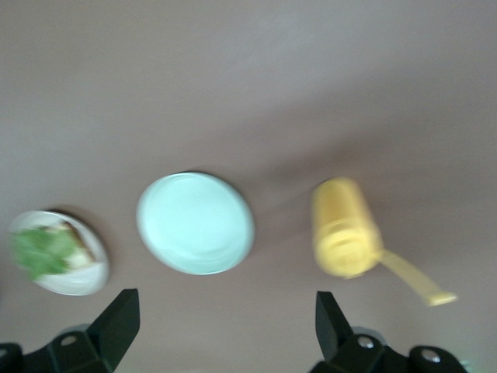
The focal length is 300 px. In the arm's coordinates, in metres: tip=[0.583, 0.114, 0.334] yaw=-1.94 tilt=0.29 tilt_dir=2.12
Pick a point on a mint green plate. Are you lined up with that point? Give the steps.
Mint green plate: pixel (196, 221)
Where the gripper would land: (279, 153)
Offset right in the image ≈ -0.146 m
Offset up in the image ≈ -0.129 m
Image right, in the arm's axes = (cos(yaw), sin(yaw)) = (cos(-1.94), sin(-1.94)) = (-0.361, -0.933)
Image up, in the arm's axes = (-sin(yaw), cos(yaw)) = (0.933, -0.361)
Move = offset right × image right + offset up × image up = -0.146 × (-0.361, -0.933) + (-0.129) × (0.933, -0.361) = (-0.068, 0.183) m
New position = tip + move = (0.583, 0.114) + (-0.068, 0.183) = (0.515, 0.297) m
Length of the move = √((-0.068)² + 0.183²) = 0.195 m
Lined up (within 0.02 m)? 0.195 ≥ 0.02, so no
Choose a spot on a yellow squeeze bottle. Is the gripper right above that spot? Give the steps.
Yellow squeeze bottle: pixel (349, 248)
Where the gripper would land: (279, 153)
Offset right in the image ≈ 0.092 m
Offset up in the image ≈ -0.063 m
Image right, in the arm's axes = (cos(yaw), sin(yaw)) = (cos(-1.94), sin(-1.94)) = (-0.361, -0.933)
Image up, in the arm's axes = (-sin(yaw), cos(yaw)) = (0.933, -0.361)
Move = offset right × image right + offset up × image up = 0.092 × (-0.361, -0.933) + (-0.063) × (0.933, -0.361) = (-0.092, -0.063) m
New position = tip + move = (0.583, 0.114) + (-0.092, -0.063) = (0.491, 0.051) m
Length of the move = √((-0.092)² + (-0.063)²) = 0.112 m
Lined up (within 0.02 m)? 0.112 ≥ 0.02, so no
